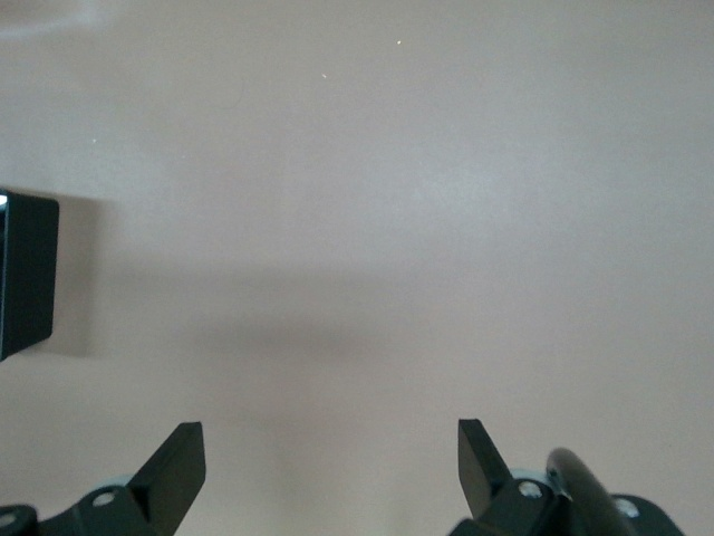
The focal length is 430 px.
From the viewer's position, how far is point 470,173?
62.0 cm

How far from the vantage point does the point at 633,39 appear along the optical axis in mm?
585

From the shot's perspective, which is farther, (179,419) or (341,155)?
(179,419)

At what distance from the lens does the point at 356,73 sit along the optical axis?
2.024 ft

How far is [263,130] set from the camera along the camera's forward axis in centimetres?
63.5

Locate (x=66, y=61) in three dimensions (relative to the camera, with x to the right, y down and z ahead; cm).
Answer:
(-44.3, -31.3, 64.5)

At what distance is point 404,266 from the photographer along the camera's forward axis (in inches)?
25.27

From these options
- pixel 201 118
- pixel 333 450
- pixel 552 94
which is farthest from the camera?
pixel 333 450

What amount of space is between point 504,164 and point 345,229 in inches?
9.75

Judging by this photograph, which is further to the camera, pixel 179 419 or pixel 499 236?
pixel 179 419

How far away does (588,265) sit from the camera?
24.49 inches

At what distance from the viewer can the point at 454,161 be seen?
24.42 inches

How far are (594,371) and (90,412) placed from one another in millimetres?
800

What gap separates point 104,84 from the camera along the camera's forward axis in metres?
0.645

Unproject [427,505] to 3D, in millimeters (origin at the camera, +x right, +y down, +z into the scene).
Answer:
(108, 373, 680)

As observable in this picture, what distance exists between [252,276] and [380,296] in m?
0.198

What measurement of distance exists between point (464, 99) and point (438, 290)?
0.276 metres
